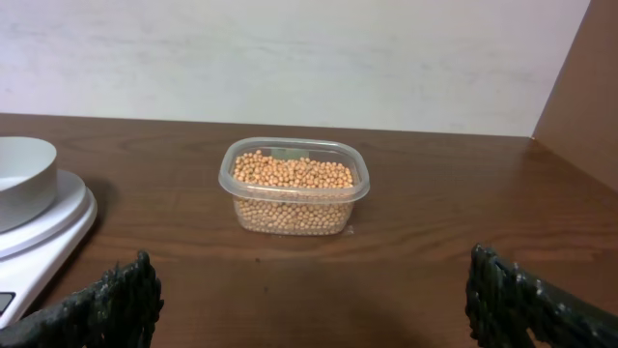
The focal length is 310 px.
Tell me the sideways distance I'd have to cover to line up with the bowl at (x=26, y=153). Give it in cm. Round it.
Estimate: 29cm left.

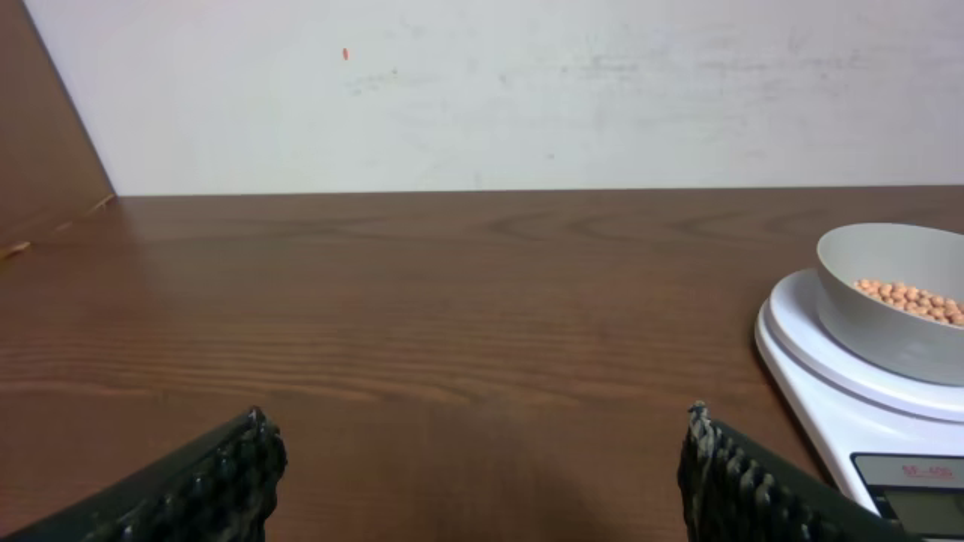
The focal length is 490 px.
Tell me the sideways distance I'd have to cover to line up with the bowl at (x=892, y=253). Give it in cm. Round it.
Estimate: 28cm right.

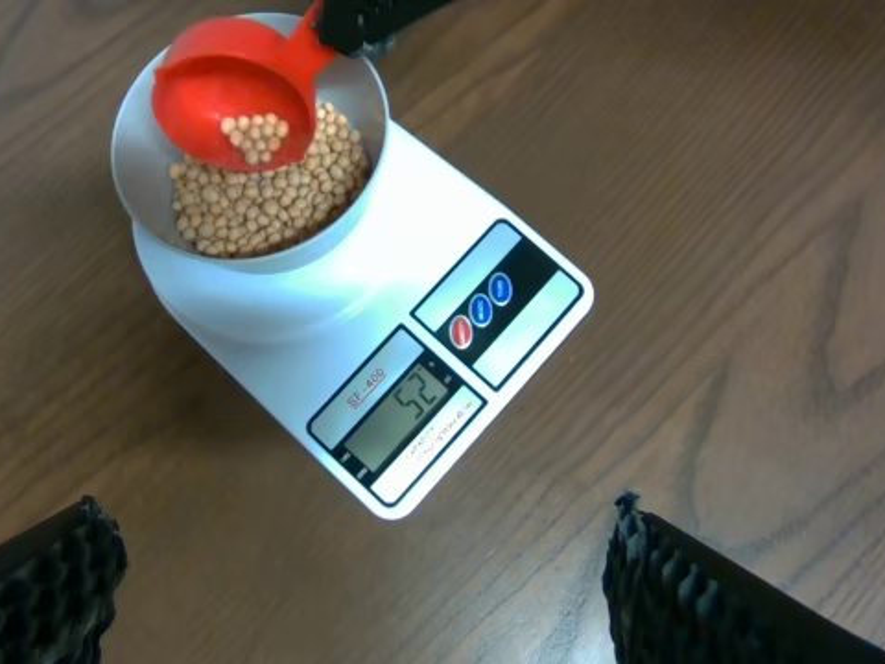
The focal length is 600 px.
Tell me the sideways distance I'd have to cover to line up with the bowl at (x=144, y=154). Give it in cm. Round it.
Estimate: 10cm left.

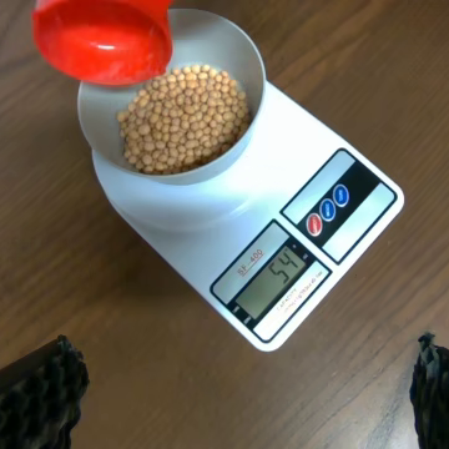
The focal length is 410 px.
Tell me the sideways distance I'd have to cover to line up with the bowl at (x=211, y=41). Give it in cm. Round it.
Estimate: 3cm left.

